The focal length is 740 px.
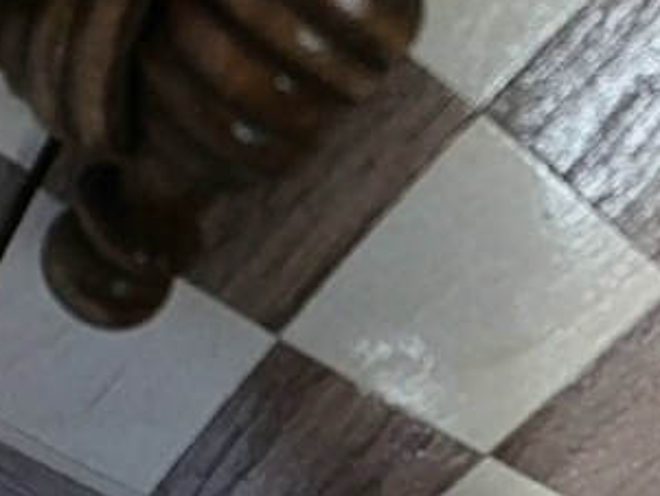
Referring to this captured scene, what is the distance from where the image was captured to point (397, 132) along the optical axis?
0.065 metres

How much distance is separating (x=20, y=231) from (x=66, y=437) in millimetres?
27

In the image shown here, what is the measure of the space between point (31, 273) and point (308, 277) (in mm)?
29

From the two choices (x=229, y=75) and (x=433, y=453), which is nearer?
(x=229, y=75)

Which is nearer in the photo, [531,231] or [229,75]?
[229,75]

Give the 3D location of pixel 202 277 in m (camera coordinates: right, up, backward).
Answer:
(-0.013, -0.003, -0.073)

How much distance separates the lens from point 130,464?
3.35 inches

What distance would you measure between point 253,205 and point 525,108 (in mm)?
26

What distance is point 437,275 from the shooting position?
72 mm

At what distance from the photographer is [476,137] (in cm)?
6.5

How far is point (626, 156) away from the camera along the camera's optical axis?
6.6 cm

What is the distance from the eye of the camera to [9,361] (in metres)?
0.078

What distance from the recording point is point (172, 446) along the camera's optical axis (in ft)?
0.274

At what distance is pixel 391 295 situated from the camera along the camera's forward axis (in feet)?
0.241

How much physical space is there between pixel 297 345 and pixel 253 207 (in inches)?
0.64

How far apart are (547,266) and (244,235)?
0.098ft

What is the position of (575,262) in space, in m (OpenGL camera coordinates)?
(0.025, -0.001, -0.071)

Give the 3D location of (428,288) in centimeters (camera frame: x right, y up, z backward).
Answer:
(1.0, -0.4, -7.3)

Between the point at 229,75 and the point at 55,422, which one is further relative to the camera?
the point at 55,422

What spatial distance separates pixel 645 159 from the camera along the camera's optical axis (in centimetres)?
6.6

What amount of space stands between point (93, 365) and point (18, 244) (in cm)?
1.6
